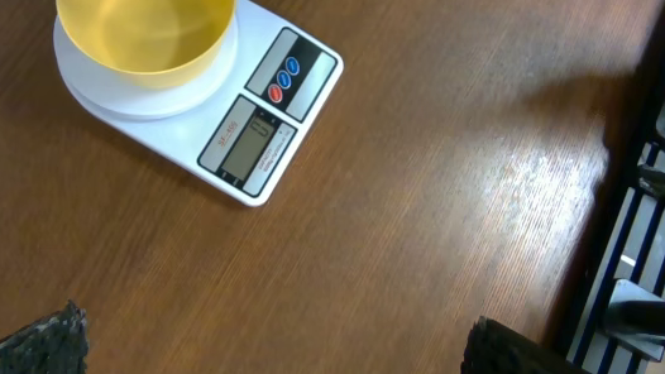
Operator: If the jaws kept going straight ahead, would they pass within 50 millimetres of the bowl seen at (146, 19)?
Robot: No.
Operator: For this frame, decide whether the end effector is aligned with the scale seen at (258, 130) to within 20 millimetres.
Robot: No.
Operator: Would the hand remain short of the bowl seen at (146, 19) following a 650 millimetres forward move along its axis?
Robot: No.
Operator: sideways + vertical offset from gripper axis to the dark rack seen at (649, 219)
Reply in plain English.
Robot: In gripper coordinates, pointing the fingers straight at the dark rack seen at (649, 219) calls for a shift of 308 millimetres to the right and 97 millimetres down.
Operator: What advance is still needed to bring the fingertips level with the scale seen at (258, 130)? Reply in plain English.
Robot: Looking down the gripper's axis, the fingertips are behind the scale seen at (258, 130) by 248 millimetres.
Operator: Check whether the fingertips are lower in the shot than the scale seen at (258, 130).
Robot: Yes.
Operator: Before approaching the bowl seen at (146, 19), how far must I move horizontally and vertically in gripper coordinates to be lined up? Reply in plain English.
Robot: In the end effector's frame, pointing the fingers straight at the bowl seen at (146, 19) calls for a shift of 106 millimetres to the left and 54 millimetres up.
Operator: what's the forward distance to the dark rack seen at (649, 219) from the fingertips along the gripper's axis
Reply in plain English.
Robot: The remaining forward travel before the fingers are even with the dark rack seen at (649, 219) is 226 millimetres.
